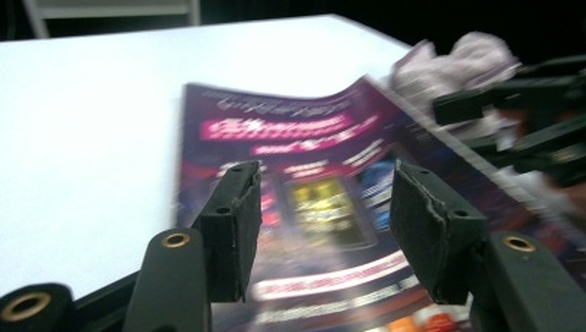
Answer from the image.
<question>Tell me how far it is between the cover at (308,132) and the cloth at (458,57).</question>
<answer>19.4cm</answer>
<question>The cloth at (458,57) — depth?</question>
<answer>33.2cm</answer>
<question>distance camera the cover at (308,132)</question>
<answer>27.3cm</answer>
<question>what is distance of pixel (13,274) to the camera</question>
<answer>15.0cm</answer>
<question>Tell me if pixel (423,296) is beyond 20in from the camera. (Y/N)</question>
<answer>N</answer>
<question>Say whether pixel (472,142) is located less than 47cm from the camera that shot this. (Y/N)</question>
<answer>Y</answer>
